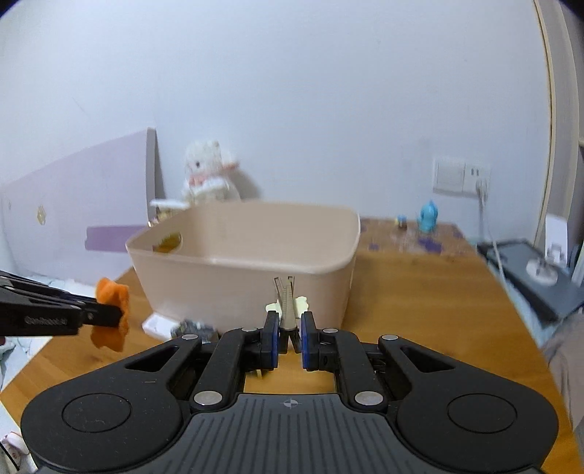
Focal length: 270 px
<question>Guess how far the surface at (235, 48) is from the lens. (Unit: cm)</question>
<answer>about 55.0cm</answer>
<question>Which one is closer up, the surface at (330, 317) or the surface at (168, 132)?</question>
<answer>the surface at (330, 317)</answer>
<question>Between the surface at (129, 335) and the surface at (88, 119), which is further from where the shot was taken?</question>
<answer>the surface at (88, 119)</answer>
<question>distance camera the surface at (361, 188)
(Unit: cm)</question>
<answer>about 67.1cm</answer>
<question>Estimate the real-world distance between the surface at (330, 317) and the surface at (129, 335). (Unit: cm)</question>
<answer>about 28.2cm</answer>
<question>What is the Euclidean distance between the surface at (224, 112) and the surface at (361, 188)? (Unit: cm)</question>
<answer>about 41.7cm</answer>
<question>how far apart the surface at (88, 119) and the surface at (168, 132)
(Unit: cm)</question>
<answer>about 41.3cm</answer>
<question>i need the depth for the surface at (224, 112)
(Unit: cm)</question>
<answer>about 64.2cm</answer>
